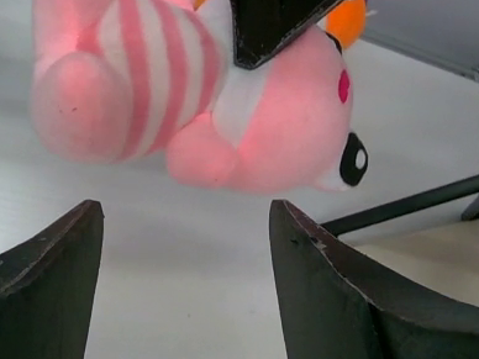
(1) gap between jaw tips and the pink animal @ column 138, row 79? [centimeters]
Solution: 7.3
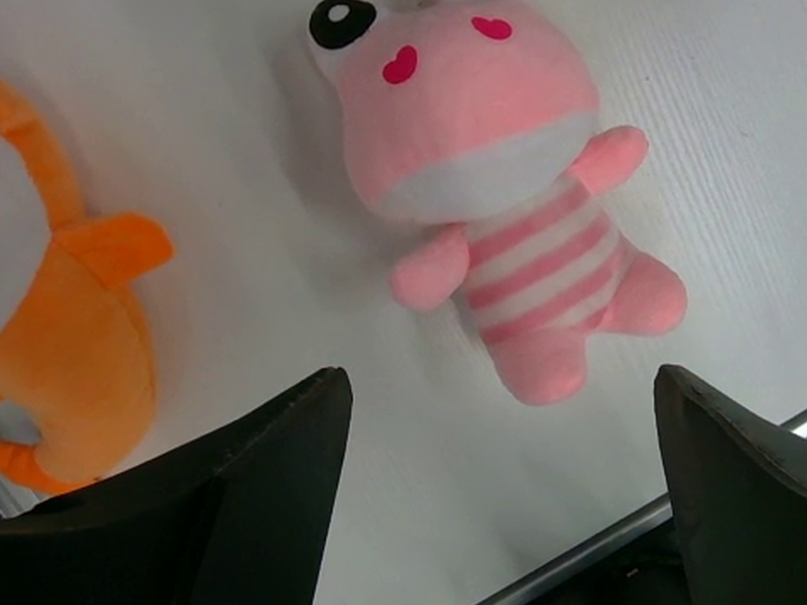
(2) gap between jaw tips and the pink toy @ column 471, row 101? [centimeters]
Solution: 13.8
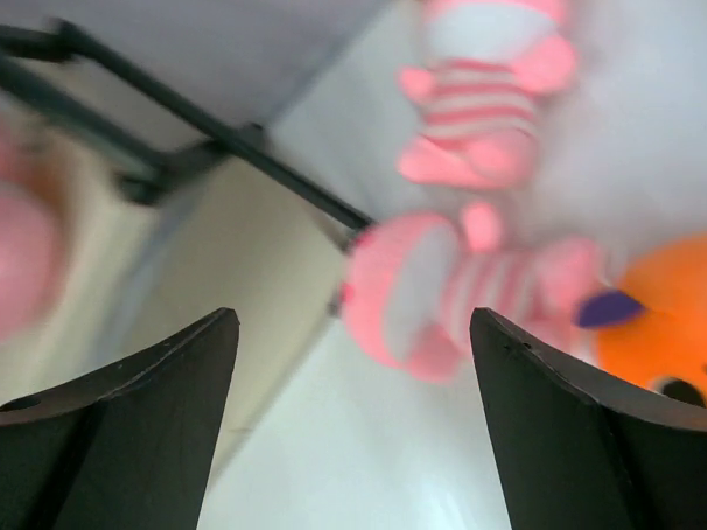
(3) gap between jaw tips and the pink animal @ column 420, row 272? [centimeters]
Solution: 14.9
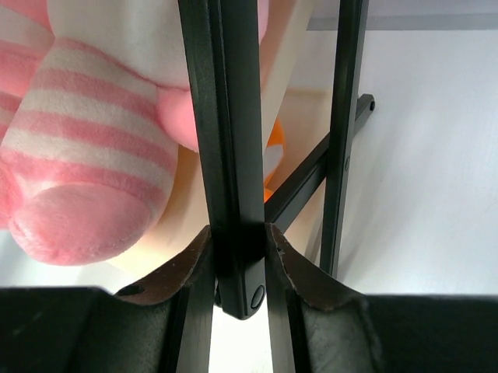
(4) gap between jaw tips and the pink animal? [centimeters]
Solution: 7.7
